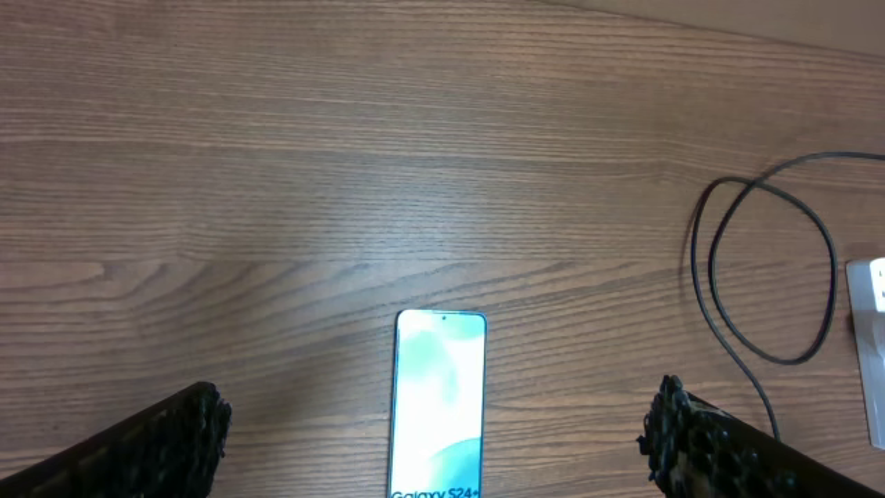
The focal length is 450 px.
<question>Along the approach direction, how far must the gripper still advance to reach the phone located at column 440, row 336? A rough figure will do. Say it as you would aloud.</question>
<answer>Twenty-three centimetres</answer>
